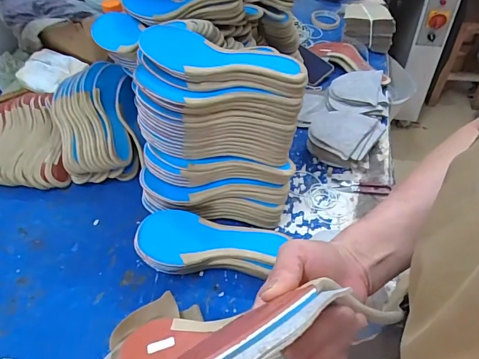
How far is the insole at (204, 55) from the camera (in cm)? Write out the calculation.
Edges: (138, 37), (306, 81)
Real size ~ 24.2 cm
Size in pixels = sqrt((306 - 138)**2 + (81 - 37)**2) = 174 px
Focal length ~ 380 px
Depth = focal length * real size / size in pixels = 380 * 24.2 / 174 = 52.9 cm
